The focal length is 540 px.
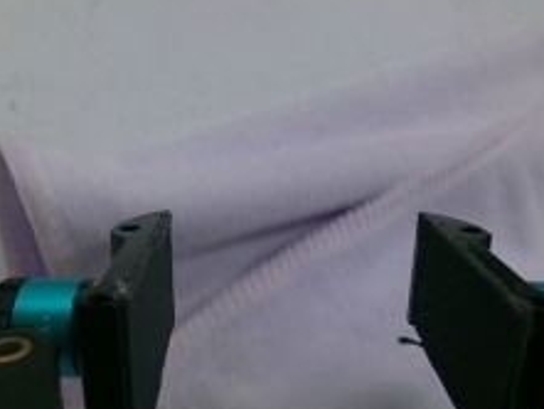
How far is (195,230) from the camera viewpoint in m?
0.161

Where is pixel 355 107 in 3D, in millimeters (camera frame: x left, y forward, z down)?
(-33, 218, -39)

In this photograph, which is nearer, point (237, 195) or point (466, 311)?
point (466, 311)

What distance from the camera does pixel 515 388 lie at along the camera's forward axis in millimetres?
73

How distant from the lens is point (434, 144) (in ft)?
0.739

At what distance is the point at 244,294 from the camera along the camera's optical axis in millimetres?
158

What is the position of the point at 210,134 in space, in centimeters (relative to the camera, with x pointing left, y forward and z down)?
(2.1, 18.3, -2.4)

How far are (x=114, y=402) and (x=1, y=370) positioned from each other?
1.7 centimetres

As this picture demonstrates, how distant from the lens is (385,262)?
0.179m

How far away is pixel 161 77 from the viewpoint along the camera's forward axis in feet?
0.629

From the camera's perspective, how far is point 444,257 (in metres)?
0.097

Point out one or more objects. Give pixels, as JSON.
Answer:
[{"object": "soft purple towel", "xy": [407, 218]}]

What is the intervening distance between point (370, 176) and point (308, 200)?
30 mm

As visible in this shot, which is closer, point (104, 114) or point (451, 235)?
point (451, 235)

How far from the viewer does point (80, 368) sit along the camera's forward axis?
0.075m

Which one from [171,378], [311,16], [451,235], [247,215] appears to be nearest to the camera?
[451,235]

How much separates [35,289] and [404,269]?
129 mm
